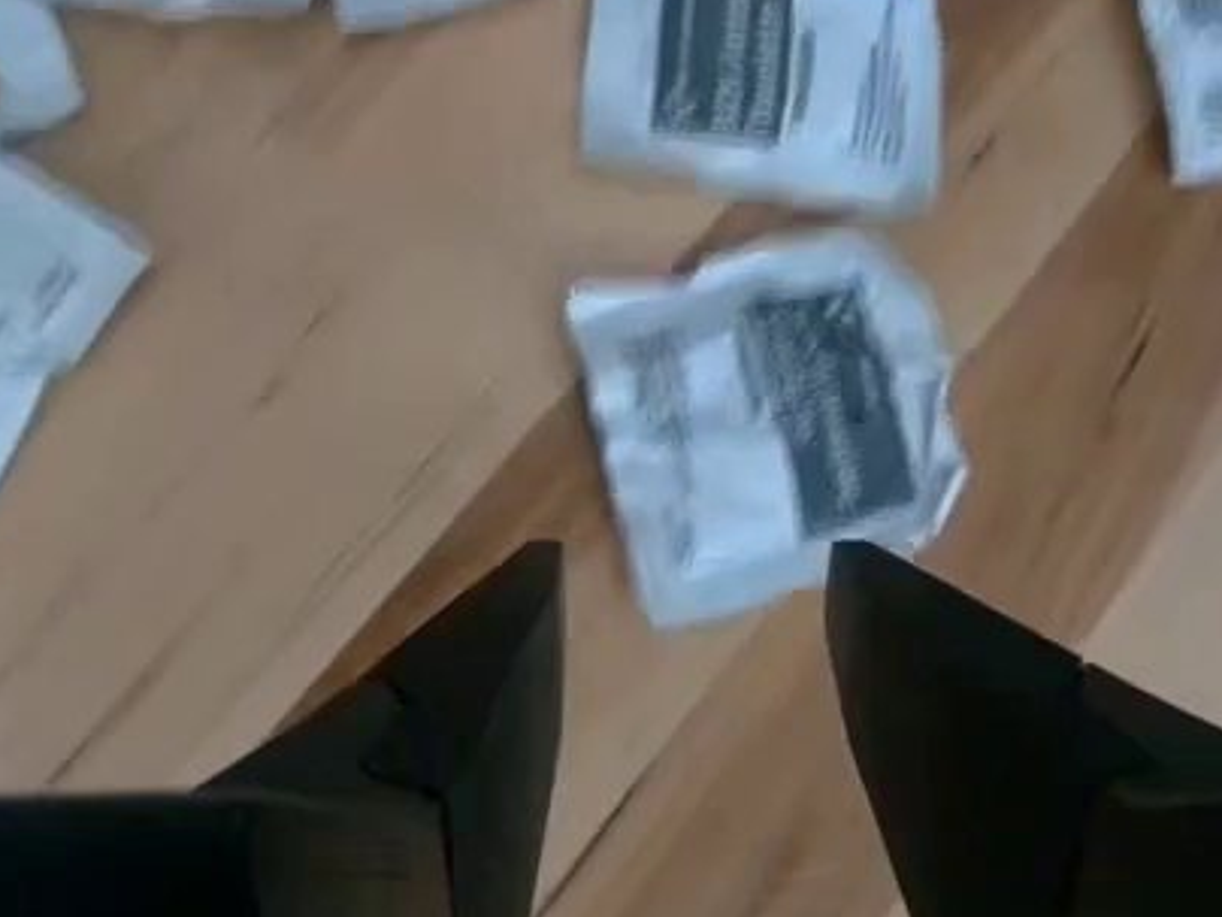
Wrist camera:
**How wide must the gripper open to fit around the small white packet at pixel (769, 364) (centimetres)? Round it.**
About 6cm

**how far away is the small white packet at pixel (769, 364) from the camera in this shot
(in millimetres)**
About 147mm

